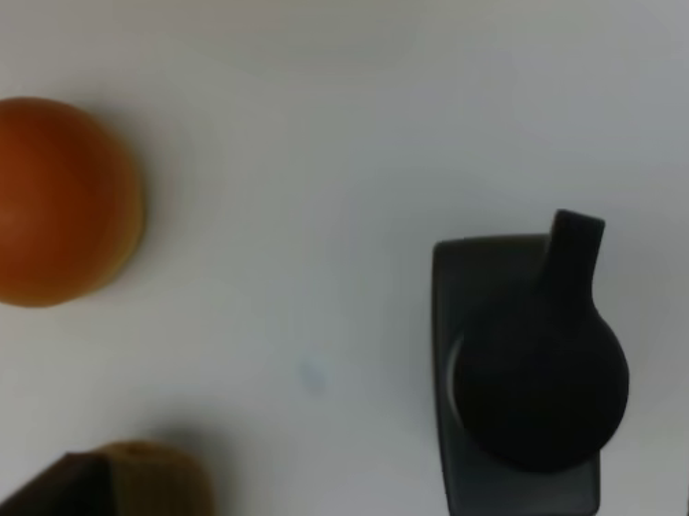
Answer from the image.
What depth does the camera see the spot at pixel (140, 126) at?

31.2 centimeters.

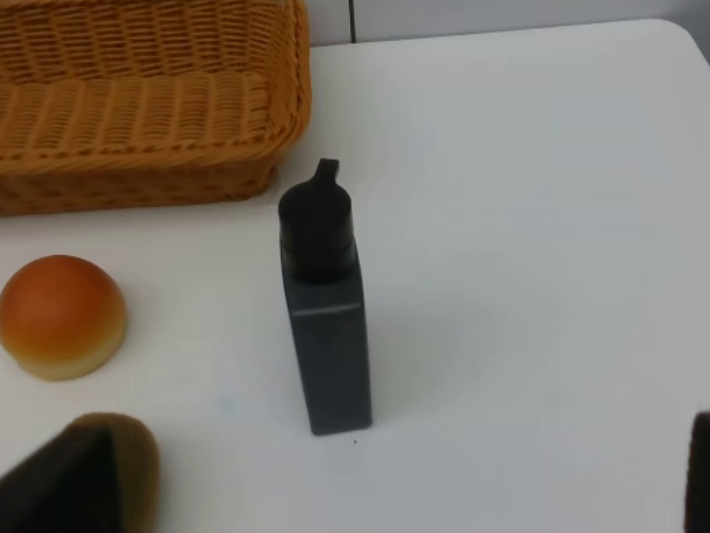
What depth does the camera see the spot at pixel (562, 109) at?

61.4 centimeters.

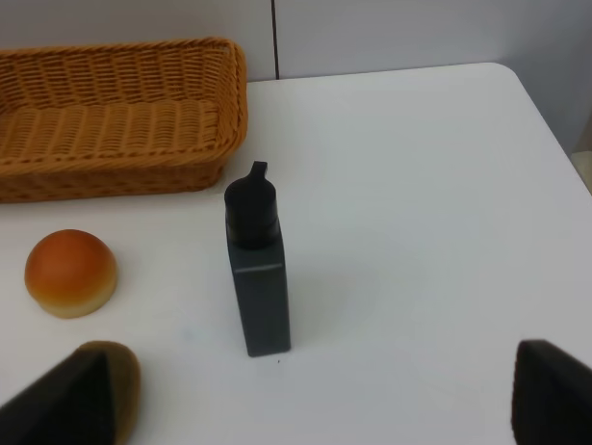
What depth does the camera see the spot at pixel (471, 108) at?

64.2 centimeters.

